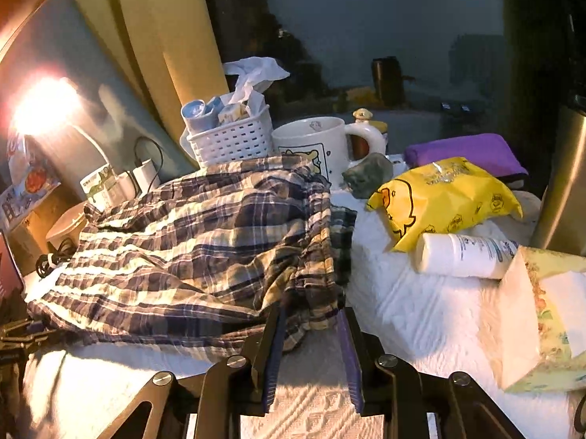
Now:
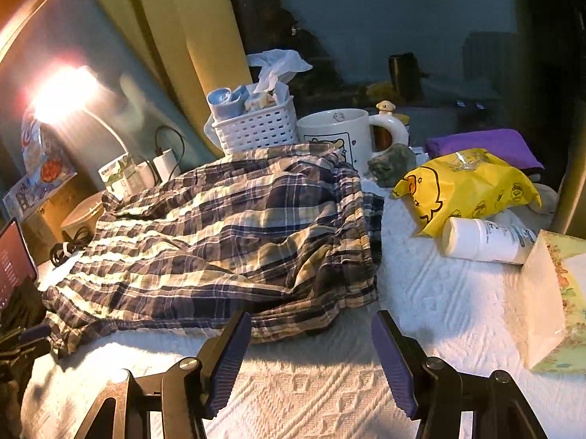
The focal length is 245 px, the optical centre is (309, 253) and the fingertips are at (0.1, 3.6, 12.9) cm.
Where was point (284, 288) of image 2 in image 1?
[251, 310]
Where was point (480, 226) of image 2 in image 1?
[454, 242]
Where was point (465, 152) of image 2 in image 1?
[443, 163]
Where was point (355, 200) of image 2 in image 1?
[322, 219]
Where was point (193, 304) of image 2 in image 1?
[167, 322]
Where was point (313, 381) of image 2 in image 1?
[280, 401]
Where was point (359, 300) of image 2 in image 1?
[324, 323]
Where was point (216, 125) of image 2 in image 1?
[191, 139]
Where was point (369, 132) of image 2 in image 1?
[345, 141]
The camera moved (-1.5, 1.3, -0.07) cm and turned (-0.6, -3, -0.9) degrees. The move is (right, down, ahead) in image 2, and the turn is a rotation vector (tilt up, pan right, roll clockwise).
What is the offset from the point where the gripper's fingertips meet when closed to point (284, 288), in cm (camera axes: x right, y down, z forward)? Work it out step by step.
Same point in image 1: (251, 310)
Lens distortion: too large to triangulate
Estimated depth ≈ 15.3 cm
Right of the camera = (x - centre x) · depth / focal length = (284 - 309) · 15.3 / 245 = -1.6 cm
Down from the camera = (y - centre y) · depth / focal length = (288 - 253) · 15.3 / 245 = 2.2 cm
From the fingertips = (right, down, depth) - fingertips = (-1.6, 2.2, 15.3) - (0.1, 3.6, 12.9) = (-1.7, -1.4, 2.4) cm
Would the fingertips close on that exact spot? no
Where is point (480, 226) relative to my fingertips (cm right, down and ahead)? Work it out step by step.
Same point in image 1: (454, 242)
Lens distortion: too large to triangulate
Estimated depth ≈ 15.7 cm
Right of the camera ≈ 13.4 cm
Down from the camera ≈ -2.1 cm
From the fingertips = (right, down, depth) - fingertips = (13.4, -2.1, 15.7) - (0.1, 3.6, 12.9) = (13.3, -5.7, 2.8) cm
Would the fingertips close on that exact spot? no
